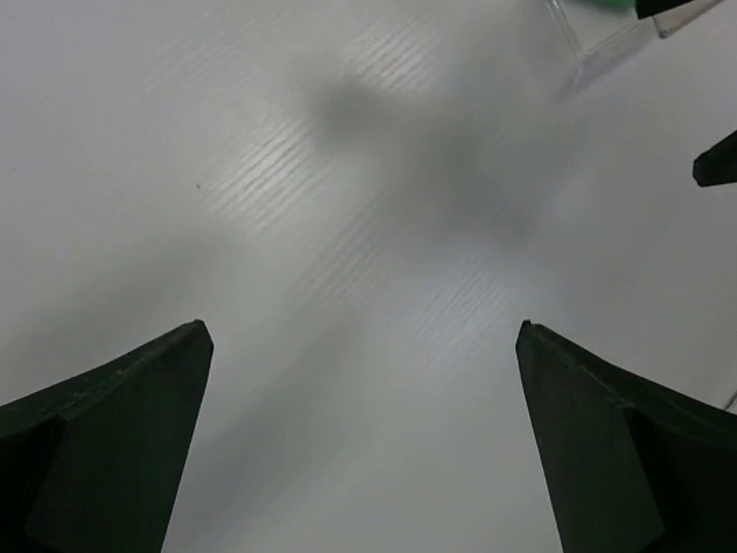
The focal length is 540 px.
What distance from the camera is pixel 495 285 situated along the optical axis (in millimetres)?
325

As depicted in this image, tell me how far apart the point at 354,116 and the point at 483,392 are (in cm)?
18.0

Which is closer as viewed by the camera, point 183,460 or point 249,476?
point 183,460

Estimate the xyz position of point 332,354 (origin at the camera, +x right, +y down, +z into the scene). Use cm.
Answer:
(-2.0, 4.3, 30.0)

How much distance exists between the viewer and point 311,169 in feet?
0.951

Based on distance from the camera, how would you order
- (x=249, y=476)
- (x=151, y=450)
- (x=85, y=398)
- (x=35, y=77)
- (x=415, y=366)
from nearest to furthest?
(x=85, y=398)
(x=151, y=450)
(x=35, y=77)
(x=249, y=476)
(x=415, y=366)

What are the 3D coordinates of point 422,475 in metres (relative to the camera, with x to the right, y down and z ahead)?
(0.032, 0.118, 0.320)

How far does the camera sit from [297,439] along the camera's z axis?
298 millimetres

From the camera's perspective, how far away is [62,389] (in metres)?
0.099

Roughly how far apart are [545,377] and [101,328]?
0.734ft

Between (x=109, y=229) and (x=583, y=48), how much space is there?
11.64 inches

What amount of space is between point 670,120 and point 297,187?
0.257m

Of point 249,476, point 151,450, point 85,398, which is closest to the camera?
point 85,398

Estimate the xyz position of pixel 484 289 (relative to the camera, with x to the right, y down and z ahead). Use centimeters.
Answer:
(7.0, 0.8, 32.3)

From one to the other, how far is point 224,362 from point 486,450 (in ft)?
0.546

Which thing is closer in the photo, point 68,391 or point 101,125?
point 68,391

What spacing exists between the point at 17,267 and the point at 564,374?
252 mm

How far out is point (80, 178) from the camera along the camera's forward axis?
26.0 centimetres

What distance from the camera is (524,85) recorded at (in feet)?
1.055

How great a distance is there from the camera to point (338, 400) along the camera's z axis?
0.303 metres

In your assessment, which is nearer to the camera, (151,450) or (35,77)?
(151,450)

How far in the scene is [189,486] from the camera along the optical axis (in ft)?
0.931

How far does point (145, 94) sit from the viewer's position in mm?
265
